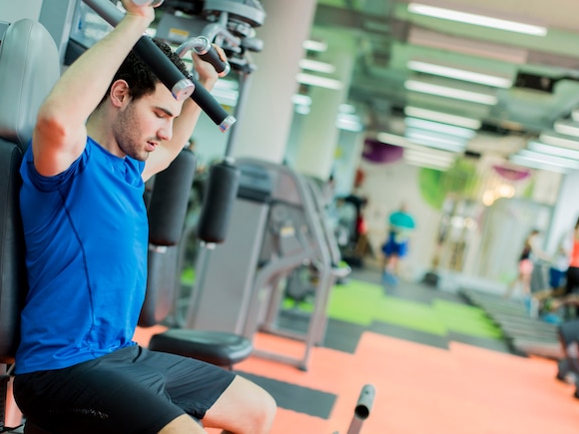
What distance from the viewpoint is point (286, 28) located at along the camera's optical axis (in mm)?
6004

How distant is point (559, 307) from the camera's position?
34.7ft

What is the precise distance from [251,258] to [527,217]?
1400 cm

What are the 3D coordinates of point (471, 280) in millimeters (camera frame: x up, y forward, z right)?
(-1486, 16953, 4237)

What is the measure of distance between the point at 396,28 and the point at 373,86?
487 centimetres

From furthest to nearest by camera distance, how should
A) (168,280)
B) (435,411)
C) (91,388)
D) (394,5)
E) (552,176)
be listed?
(552,176) > (394,5) > (435,411) > (168,280) > (91,388)

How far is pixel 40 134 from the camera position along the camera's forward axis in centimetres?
134

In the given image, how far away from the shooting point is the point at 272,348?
17.1ft

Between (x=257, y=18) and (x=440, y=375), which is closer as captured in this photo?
(x=257, y=18)

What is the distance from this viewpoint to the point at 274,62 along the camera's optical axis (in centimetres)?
600

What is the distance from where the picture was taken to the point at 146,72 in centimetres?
153

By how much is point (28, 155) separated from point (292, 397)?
287 centimetres

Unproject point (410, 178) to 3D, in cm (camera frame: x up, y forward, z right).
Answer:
(107, 1997, 332)

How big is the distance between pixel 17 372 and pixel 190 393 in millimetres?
372

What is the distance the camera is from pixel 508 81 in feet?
30.0

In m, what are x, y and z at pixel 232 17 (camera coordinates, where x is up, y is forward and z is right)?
(0.67, 2.46, -0.19)

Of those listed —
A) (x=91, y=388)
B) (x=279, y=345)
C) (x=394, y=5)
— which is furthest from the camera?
(x=394, y=5)

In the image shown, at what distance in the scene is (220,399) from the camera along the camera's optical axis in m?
1.65

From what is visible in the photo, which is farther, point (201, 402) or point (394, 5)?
point (394, 5)

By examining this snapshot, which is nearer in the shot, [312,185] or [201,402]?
[201,402]

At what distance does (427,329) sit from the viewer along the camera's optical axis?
26.9 ft

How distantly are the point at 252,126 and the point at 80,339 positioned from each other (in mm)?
4622

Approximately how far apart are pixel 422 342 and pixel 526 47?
4.65 metres
